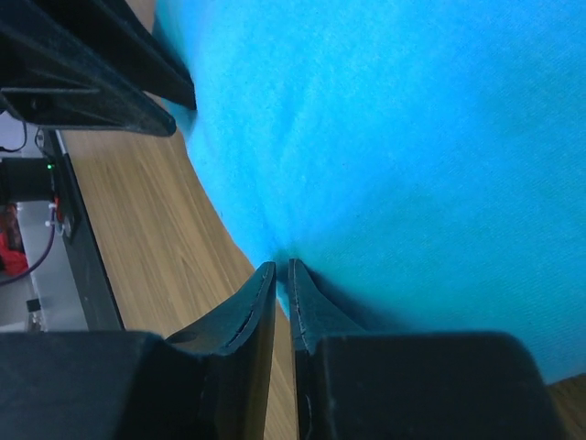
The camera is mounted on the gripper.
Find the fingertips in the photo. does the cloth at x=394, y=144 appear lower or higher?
higher
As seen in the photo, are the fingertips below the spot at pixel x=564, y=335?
no
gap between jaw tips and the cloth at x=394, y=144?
around 7.0 centimeters
